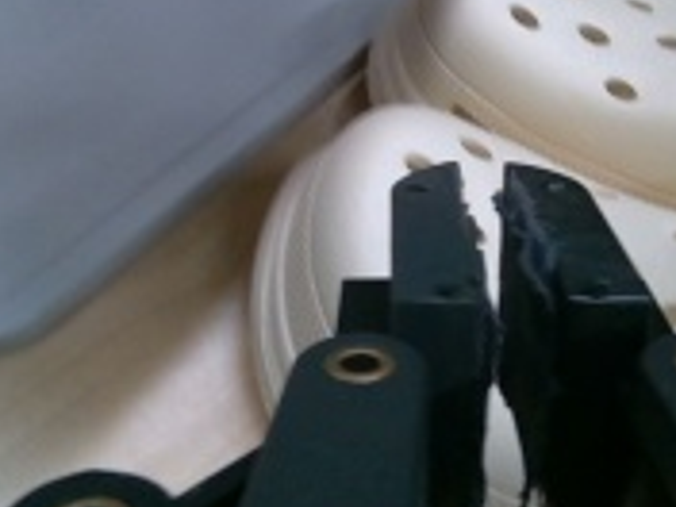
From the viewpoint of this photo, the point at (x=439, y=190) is 10 cm away.
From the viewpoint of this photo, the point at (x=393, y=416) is 7 cm away.
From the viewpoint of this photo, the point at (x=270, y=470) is 6 cm away.
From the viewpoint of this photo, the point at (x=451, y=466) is 8 cm away.
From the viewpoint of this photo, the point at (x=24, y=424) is 23 cm away.
